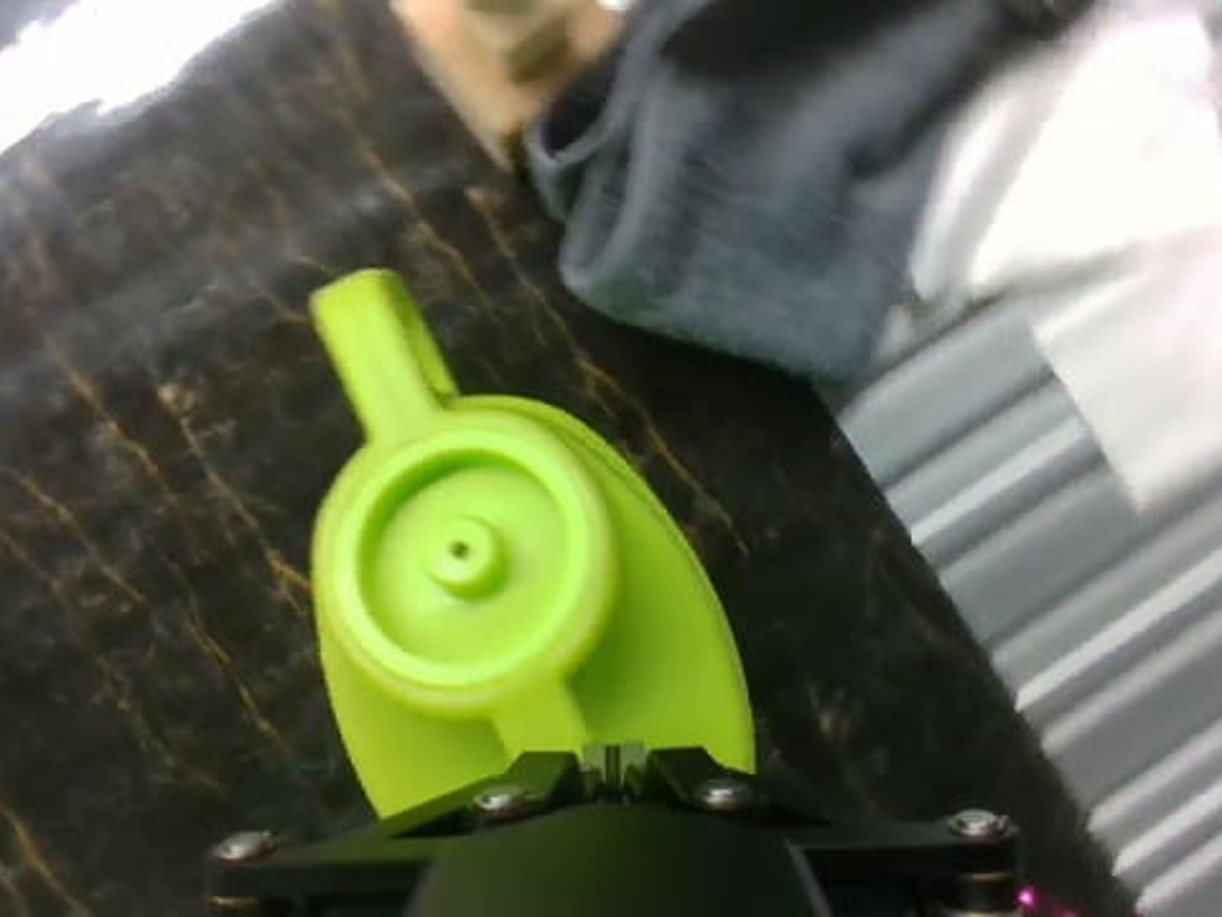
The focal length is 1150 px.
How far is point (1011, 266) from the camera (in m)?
0.48
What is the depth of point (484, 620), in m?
0.30
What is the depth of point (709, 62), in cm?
40.8
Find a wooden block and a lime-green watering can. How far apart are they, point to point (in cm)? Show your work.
Wooden block: pixel (500, 100), depth ≈ 40.6 cm
Lime-green watering can: pixel (528, 635), depth ≈ 29.8 cm
Offset in the image plane ≈ 17.2 cm
Depth offset = 40.6 - 29.8 = 10.8 cm
Distance = sqrt(offset in the image plane^2 + depth offset^2) = sqrt(17.2^2 + 10.8^2) = 20.3 cm
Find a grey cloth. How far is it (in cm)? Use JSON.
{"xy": [737, 151], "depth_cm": 42.3}
